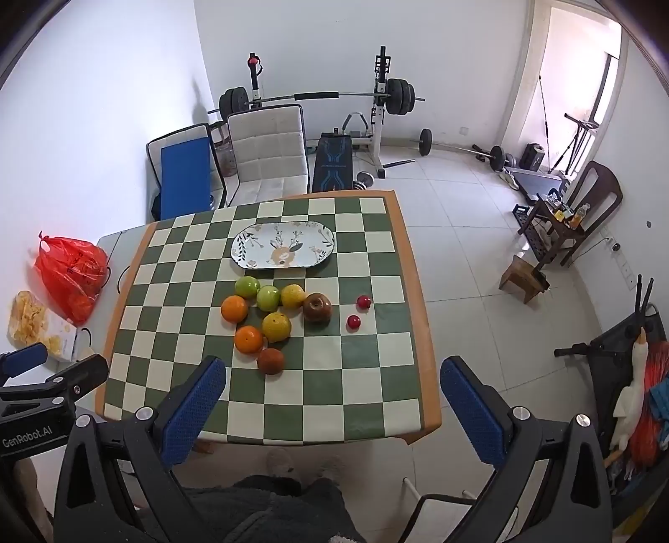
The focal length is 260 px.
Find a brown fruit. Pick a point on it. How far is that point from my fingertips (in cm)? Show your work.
Where the fingertips would meet: at (334, 354), depth: about 12.9 cm
Brown fruit: at (270, 359), depth: about 49.1 cm
Ahead = object depth - fingertip depth = 49.1 - 12.9 = 36.2 cm
Right of the fingertips: about -12.4 cm
Down from the fingertips: about 11.4 cm
Total distance = sqrt(ahead^2 + right^2 + down^2) = sqrt(36.2^2 + (-12.4)^2 + 11.4^2) = 39.9 cm
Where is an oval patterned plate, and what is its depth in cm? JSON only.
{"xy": [268, 246], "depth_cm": 69.8}
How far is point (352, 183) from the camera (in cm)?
178.8
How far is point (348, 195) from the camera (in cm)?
81.9
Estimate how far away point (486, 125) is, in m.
2.104
